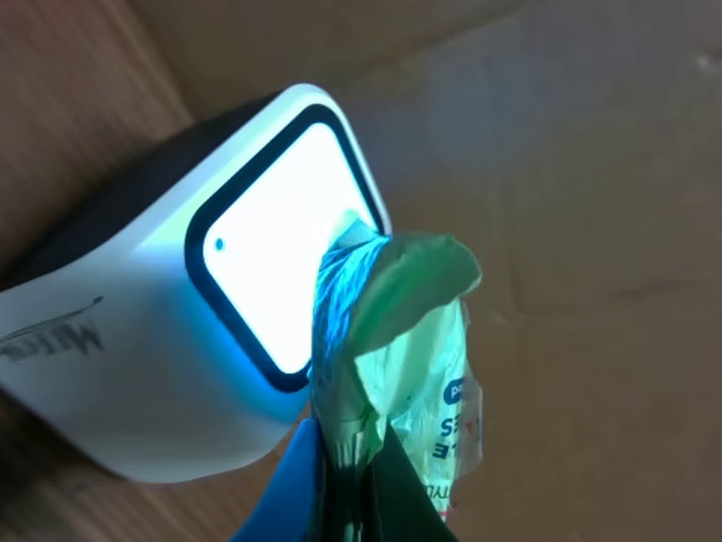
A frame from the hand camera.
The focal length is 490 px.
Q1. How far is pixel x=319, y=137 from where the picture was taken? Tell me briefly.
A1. From the viewpoint of this photo, pixel x=319, y=137 is 16.3 centimeters away.

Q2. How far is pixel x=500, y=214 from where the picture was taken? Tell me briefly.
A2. From the viewpoint of this photo, pixel x=500, y=214 is 24.7 centimeters away.

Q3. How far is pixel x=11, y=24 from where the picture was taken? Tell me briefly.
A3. From the viewpoint of this photo, pixel x=11, y=24 is 16.2 centimeters away.

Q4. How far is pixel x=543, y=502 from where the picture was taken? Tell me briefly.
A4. From the viewpoint of this photo, pixel x=543, y=502 is 33.6 centimeters away.

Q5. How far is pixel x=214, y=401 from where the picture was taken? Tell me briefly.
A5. From the viewpoint of this photo, pixel x=214, y=401 is 14.3 centimeters away.

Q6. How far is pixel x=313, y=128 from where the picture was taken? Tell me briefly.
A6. From the viewpoint of this photo, pixel x=313, y=128 is 16.1 centimeters away.

